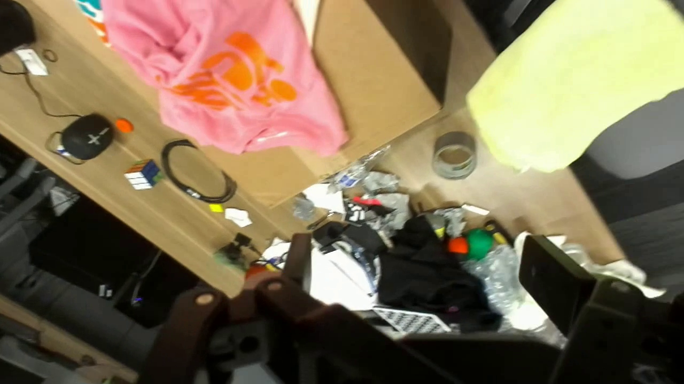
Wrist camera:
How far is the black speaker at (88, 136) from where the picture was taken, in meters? The camera is 0.97m from the black speaker at (88, 136).
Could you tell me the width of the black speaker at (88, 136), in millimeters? Something like 120mm.
